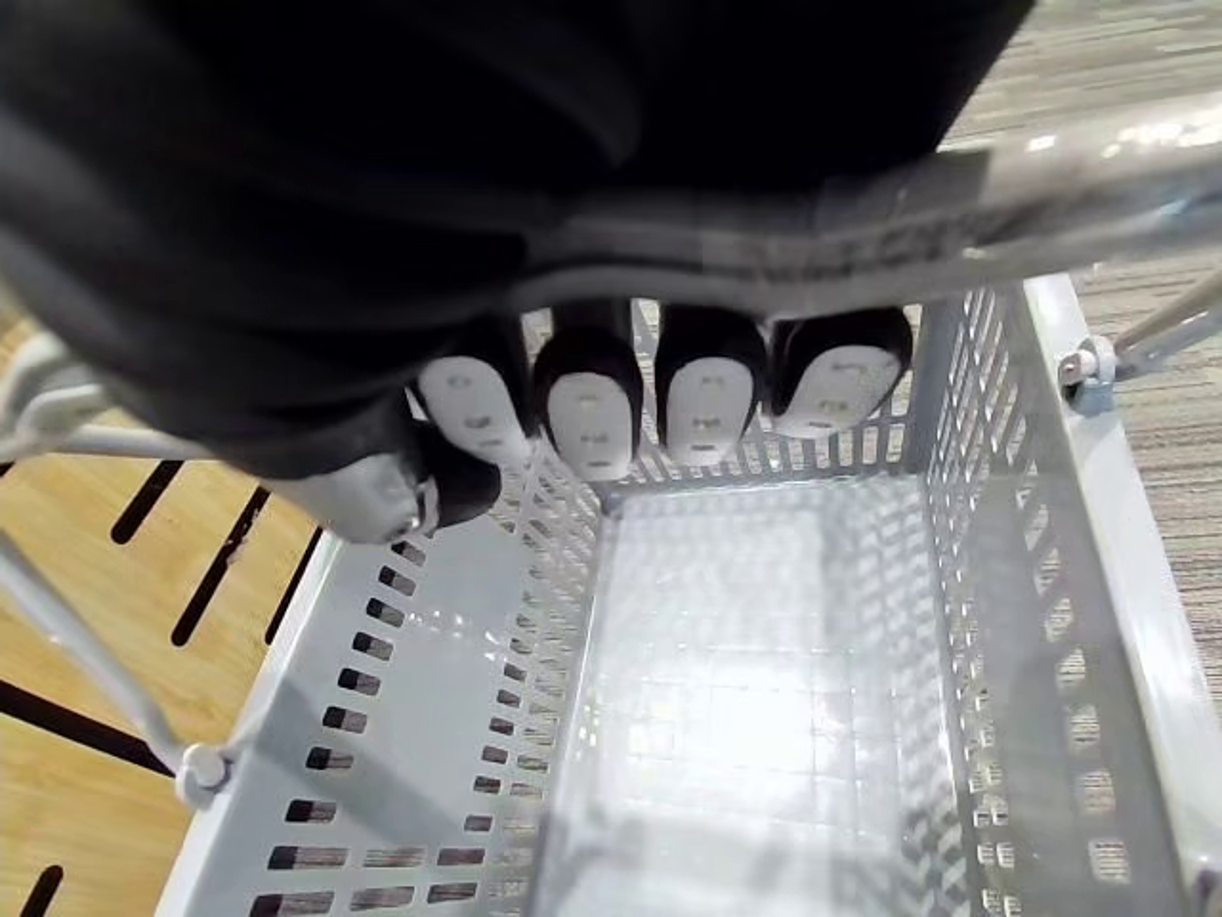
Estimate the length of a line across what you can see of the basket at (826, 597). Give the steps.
Physical size ~ 23.9 cm
Endpoints: (296, 597), (1177, 597)
Apparent size = 1177 - 296 = 881 px
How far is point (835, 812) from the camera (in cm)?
27.9
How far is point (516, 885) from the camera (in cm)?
29.7
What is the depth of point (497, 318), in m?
0.077
